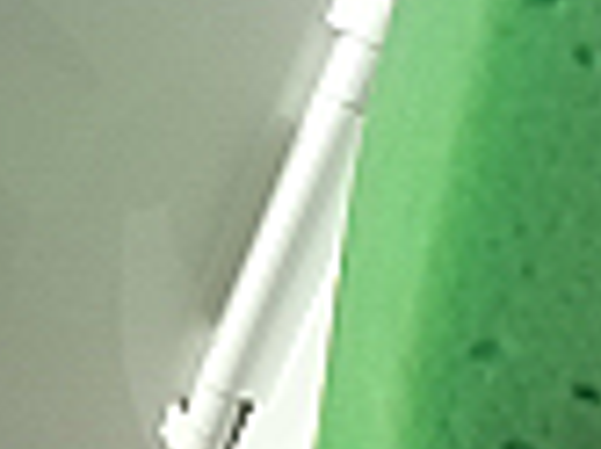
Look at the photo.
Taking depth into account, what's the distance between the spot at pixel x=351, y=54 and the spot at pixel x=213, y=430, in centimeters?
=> 17.2 cm.
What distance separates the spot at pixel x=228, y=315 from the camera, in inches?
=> 10.8 in.
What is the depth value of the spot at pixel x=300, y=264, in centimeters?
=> 26.0 cm.
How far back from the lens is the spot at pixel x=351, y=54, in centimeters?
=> 23.6 cm.
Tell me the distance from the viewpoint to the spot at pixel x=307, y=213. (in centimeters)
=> 25.4 cm.
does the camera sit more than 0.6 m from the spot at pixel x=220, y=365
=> No.
